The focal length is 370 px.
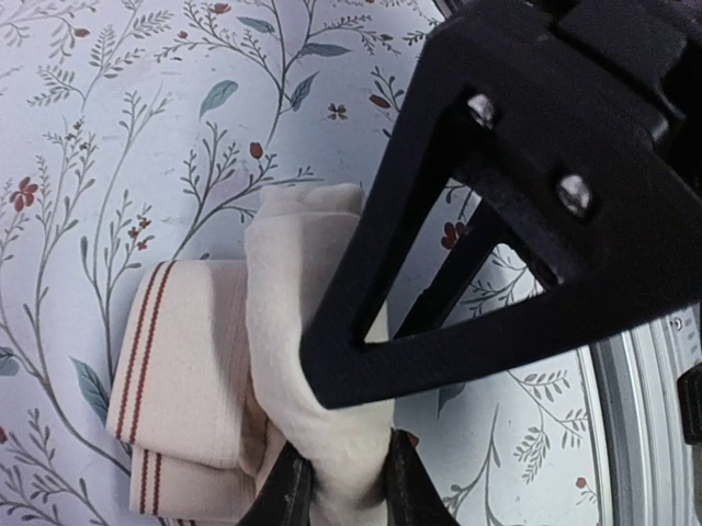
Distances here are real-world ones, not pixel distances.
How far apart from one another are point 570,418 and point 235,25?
0.862ft

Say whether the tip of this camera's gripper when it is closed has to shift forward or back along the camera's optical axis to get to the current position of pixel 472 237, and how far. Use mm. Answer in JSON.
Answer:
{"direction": "forward", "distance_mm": 29}

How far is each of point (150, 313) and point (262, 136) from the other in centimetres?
8.9

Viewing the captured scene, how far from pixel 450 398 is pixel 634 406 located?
0.445 feet

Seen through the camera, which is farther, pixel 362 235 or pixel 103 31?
pixel 103 31

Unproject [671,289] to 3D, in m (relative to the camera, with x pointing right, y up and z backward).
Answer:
(0.043, -0.004, -0.037)

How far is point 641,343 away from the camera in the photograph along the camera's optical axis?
0.585ft

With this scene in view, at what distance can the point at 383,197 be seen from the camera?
0.228 feet

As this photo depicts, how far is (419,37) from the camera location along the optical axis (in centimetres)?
21.0

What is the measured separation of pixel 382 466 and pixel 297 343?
1.38 inches

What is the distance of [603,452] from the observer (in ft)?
0.491

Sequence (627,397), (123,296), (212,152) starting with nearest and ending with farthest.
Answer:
1. (123,296)
2. (212,152)
3. (627,397)

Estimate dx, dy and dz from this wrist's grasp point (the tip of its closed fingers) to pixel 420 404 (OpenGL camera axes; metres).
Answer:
(0.026, -0.002, -0.035)

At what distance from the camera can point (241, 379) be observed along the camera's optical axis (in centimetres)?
9.1

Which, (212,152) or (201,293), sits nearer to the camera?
(201,293)

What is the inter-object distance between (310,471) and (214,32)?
19.8 cm

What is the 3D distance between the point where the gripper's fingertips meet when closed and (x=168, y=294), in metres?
0.065

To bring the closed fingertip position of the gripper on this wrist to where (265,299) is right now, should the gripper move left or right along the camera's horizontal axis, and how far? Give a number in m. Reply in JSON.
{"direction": "left", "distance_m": 0.019}

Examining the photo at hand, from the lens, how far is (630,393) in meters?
0.165

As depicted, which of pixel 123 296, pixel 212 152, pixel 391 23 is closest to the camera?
pixel 123 296

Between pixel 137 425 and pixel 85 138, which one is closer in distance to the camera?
pixel 137 425

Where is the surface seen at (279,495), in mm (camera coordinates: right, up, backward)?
(-13, -47, -63)

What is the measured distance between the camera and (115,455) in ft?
0.302

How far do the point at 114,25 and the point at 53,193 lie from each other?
106mm

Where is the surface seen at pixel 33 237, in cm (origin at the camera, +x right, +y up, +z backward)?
(-11.7, 0.8, -10.5)

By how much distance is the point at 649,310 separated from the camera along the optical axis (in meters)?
0.039

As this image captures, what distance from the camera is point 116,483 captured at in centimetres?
8.9
